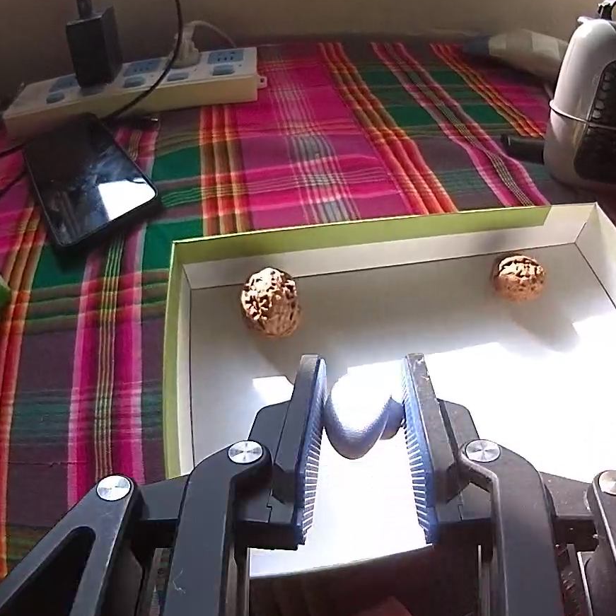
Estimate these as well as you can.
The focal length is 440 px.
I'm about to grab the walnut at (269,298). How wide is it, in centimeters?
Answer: 2.5 cm
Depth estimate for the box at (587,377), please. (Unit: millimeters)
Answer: 198 mm
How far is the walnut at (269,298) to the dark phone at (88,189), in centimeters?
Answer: 17.1 cm
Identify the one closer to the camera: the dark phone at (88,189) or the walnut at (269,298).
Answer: the walnut
